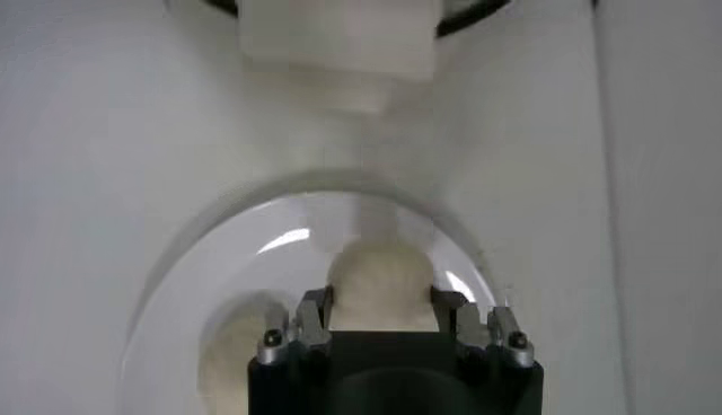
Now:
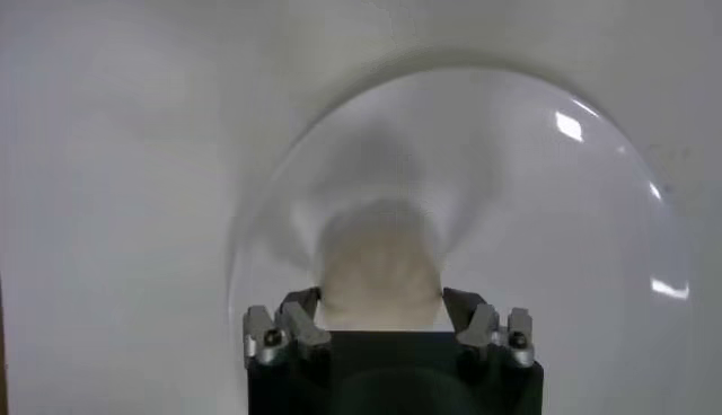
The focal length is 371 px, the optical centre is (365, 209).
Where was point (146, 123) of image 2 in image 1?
[84, 223]
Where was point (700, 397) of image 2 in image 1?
out of view
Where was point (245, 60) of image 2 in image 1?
[165, 181]
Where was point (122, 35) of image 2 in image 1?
[75, 158]
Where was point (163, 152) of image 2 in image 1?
[94, 245]
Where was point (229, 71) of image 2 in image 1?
[152, 188]
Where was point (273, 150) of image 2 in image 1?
[179, 247]
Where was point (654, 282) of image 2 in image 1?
hidden
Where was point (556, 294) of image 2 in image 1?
hidden
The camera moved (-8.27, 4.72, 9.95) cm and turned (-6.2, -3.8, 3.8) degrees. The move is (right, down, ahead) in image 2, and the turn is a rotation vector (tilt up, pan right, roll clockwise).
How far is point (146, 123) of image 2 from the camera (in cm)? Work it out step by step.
Same point in image 1: (84, 223)
Lens distortion: small
Without the rotation = (84, 223) rotated by (6.2, 3.8, -3.8) degrees = (121, 200)
Disparity in y = 200 - 123 = 77 px
Pixels from centre = 200 - 209 = -9 px
Depth = (focal length * move down - pixels from centre * move ahead) / disparity = (371 * 4.72 - (-9) * 9.95) / 77 = (1751.12 - (-89.55)) / 77 = 1840.67 / 77 = 23.9 cm
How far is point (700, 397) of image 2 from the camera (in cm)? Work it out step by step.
Same point in image 1: out of view, so can't triangulate
Estimated depth ~ 27.8 cm
